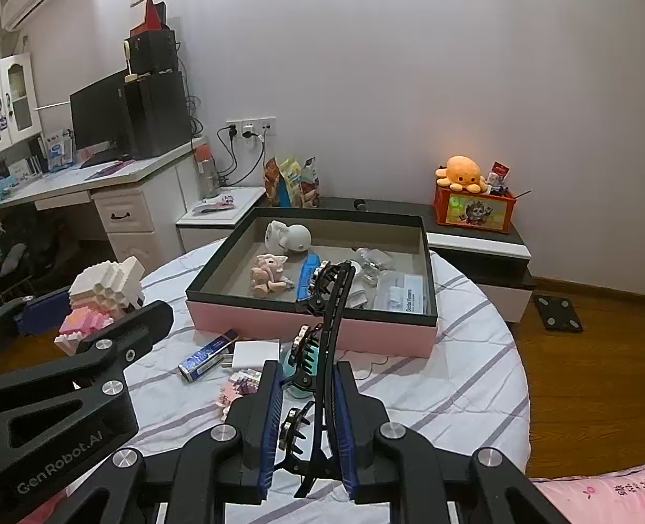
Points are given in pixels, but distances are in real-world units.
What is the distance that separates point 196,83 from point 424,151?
1113 millimetres

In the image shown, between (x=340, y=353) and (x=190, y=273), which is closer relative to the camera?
(x=340, y=353)

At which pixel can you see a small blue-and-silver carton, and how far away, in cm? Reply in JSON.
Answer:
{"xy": [208, 356], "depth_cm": 32.2}

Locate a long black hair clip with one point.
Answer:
[326,330]

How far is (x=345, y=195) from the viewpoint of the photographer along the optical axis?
151.1 centimetres

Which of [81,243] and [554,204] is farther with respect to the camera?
[81,243]

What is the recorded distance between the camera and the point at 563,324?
1257 millimetres

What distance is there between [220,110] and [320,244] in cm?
120.8

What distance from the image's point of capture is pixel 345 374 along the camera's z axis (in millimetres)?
107

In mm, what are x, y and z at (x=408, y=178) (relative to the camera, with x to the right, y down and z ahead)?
(390, -383, 1405)

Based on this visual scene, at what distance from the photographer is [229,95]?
1.337m

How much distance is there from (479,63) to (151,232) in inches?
59.96

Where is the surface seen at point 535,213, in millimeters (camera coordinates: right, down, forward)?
(1042, -257, 1333)

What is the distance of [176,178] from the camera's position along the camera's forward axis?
1286mm

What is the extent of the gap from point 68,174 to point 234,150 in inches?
38.32

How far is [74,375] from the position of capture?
0.256 ft

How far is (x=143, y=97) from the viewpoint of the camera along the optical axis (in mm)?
1063

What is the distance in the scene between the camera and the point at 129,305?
0.128m

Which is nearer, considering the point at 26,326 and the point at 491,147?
the point at 26,326
